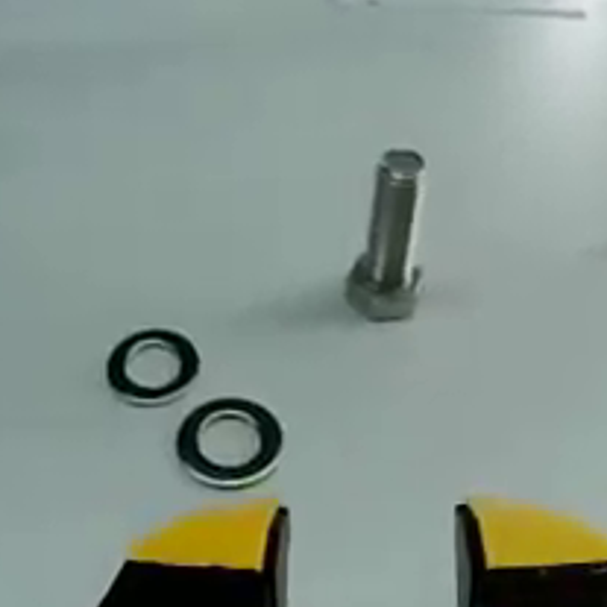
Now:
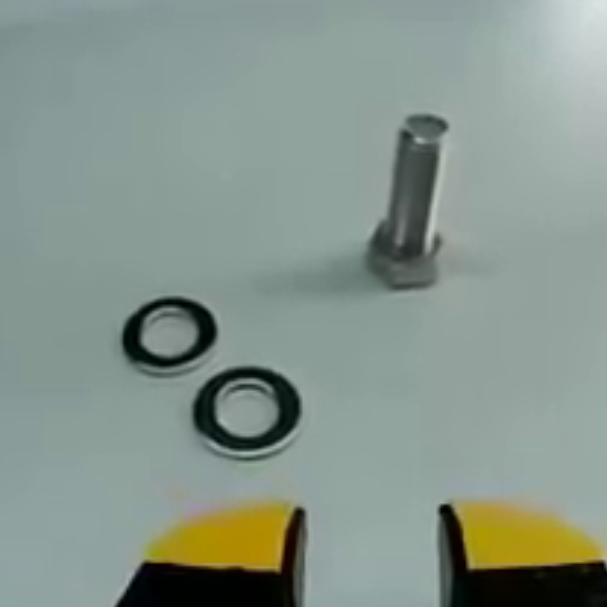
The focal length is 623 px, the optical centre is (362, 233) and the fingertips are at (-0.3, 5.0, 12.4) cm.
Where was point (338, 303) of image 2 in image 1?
[319, 336]
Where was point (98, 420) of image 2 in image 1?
[80, 450]
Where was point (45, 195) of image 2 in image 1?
[30, 225]
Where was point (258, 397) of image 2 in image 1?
[240, 428]
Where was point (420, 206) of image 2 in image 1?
[399, 240]
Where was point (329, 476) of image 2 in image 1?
[313, 503]
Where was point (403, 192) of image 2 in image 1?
[381, 226]
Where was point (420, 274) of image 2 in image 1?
[400, 307]
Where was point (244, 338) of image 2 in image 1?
[226, 370]
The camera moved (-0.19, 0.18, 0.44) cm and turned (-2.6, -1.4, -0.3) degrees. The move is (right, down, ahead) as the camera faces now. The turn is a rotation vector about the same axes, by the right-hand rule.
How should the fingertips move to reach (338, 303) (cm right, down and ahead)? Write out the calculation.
In image 1: (319, 336)
Lens distortion: small
Without the rotation = (319, 336) rotated by (2.6, 1.4, 0.3) degrees = (334, 307)
Disparity in x = 334 − 338 = -4 px, too small to triangulate
Depth by eye ≈ 24.4 cm
Right of the camera = (x − centre x) × depth ÷ focal length = (338 − 362) × 24.4 ÷ 623 = -0.9 cm
Down from the camera = (y − centre y) × depth ÷ focal length = (303 − 233) × 24.4 ÷ 623 = 2.7 cm
From the fingertips = (right, down, depth) − fingertips = (-0.9, 2.7, 24.4) − (-0.3, 5.0, 12.4) = (-0.6, -2.3, 12.0) cm
Would the fingertips close on that exact spot? no
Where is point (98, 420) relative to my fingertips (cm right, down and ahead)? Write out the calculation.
In image 1: (80, 450)
Lens distortion: too large to triangulate
Depth by eye ≈ 19.2 cm
Right of the camera ≈ -9.0 cm
Down from the camera ≈ 6.4 cm
From the fingertips = (right, down, depth) − fingertips = (-9.0, 6.4, 19.2) − (-0.3, 5.0, 12.4) = (-8.7, 1.4, 6.8) cm
Would the fingertips close on that exact spot? no
